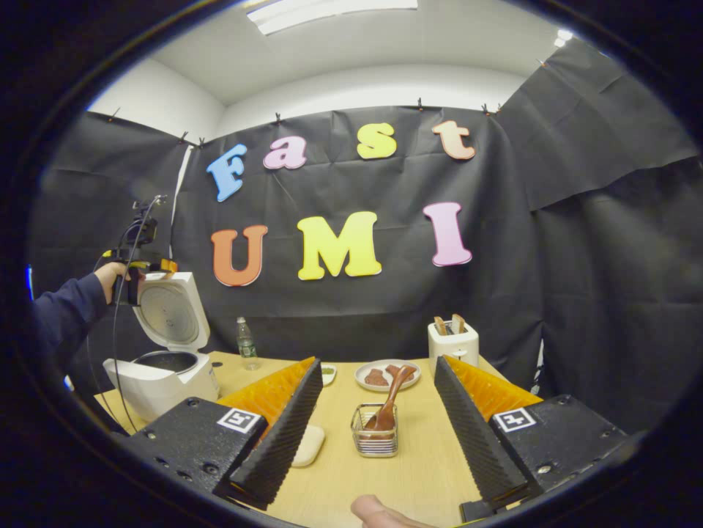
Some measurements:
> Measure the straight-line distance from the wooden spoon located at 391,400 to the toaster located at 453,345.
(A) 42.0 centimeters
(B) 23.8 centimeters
B
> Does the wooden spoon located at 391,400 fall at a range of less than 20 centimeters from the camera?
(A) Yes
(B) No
B
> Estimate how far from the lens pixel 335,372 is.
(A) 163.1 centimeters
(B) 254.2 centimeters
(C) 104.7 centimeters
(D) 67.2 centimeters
D
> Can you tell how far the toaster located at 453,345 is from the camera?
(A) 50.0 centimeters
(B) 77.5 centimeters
A
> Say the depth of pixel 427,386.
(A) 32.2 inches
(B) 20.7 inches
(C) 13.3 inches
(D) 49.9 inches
B
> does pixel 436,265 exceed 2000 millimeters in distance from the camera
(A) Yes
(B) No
B
